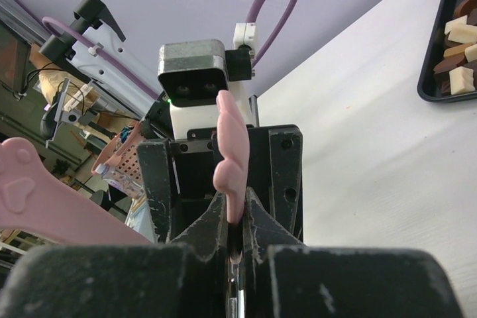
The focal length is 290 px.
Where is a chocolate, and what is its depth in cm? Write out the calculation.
Position in the image: (456, 61)
Edges: (435, 79), (461, 54)
Span in the image = √((461 − 435)² + (79 − 54)²) = 36 px
Real span ≈ 4.7 cm
Distance from the camera = focal length × real span ÷ span in the image = 290 × 4.7 ÷ 36 = 37.9 cm
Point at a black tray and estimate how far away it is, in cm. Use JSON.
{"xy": [427, 87], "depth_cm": 40.4}
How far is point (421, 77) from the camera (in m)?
0.412
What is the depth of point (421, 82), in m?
0.407
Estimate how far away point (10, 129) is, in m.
4.382
